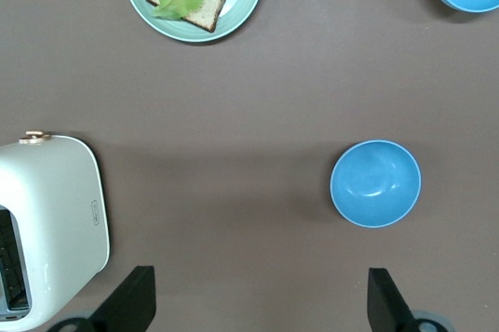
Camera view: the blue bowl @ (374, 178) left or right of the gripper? Right
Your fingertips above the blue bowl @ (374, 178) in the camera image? No
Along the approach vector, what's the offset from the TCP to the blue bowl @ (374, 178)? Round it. 41 cm
